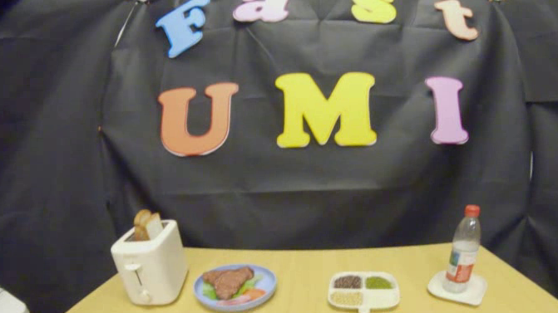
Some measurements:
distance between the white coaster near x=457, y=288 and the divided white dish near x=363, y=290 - 21.5 centimeters
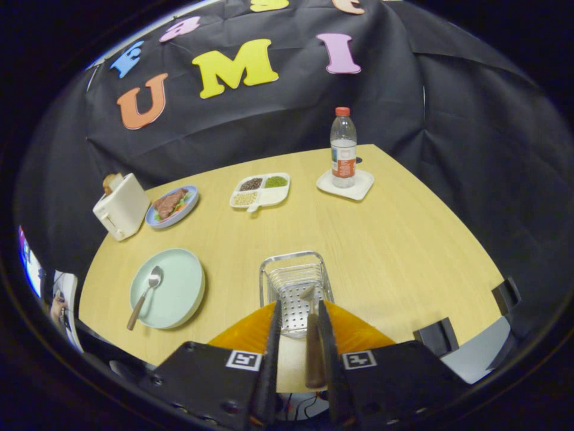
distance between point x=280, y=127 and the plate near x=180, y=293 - 79.3 centimeters
